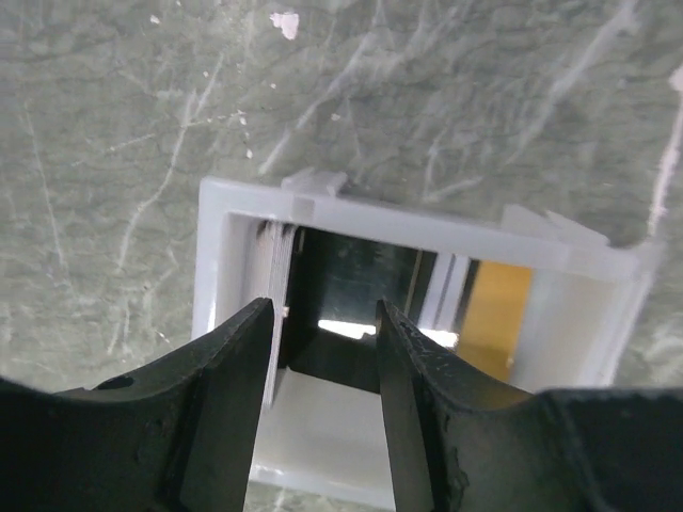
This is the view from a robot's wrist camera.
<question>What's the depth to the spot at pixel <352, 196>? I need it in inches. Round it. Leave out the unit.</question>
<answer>8</answer>
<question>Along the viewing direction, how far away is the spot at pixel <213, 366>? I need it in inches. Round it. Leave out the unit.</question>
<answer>3</answer>
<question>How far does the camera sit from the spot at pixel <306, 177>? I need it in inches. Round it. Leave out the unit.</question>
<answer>8</answer>
